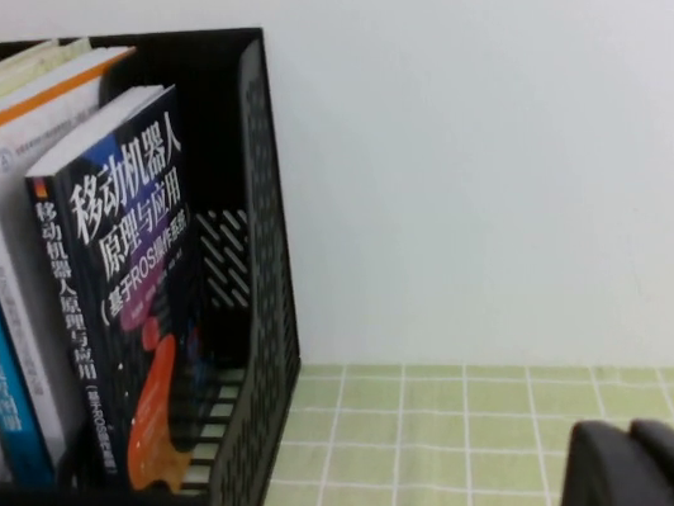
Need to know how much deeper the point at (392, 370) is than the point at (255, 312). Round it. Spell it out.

Thirteen centimetres

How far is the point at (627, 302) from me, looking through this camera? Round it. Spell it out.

Fifty-five centimetres

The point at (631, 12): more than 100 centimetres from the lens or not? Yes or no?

No

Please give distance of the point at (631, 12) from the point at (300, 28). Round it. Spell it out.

Twenty centimetres

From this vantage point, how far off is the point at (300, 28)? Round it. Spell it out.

Fifty centimetres

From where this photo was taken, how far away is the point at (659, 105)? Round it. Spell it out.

Fifty centimetres

